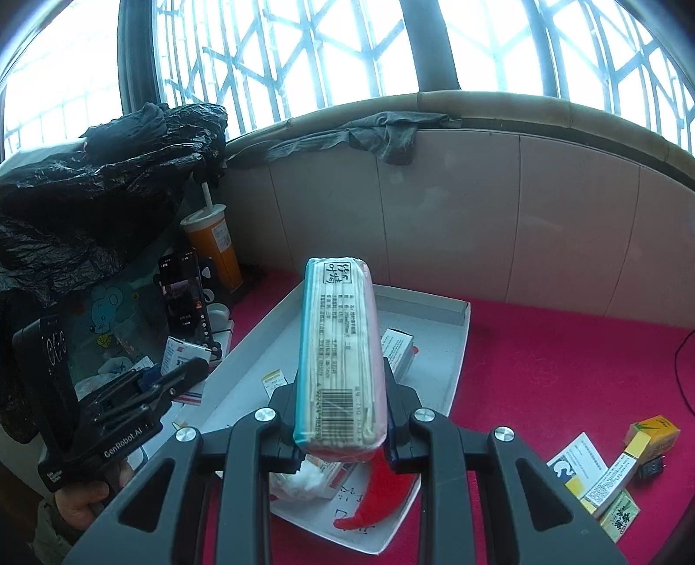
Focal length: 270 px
Is the distance from the camera to the spot at (405, 233) smaller than the distance from the camera to the spot at (419, 375)? True or false?
Answer:
false
nearer the camera? the spot at (269, 442) or the spot at (345, 215)
Answer:
the spot at (269, 442)
Give an estimate of the distance between the spot at (405, 233) and the spot at (269, 442). (in mm) A rough figure will do.
Answer:
363 mm
Depth to the spot at (177, 156), please. (in mm) A rough figure will do.
Answer:
300 mm
Depth to the spot at (554, 259), please. (in mm) A rough figure will do.
Answer:
293 mm
what is distance of the spot at (172, 177) to the camera
(in mm) A rough figure will do.
Answer:
305 mm
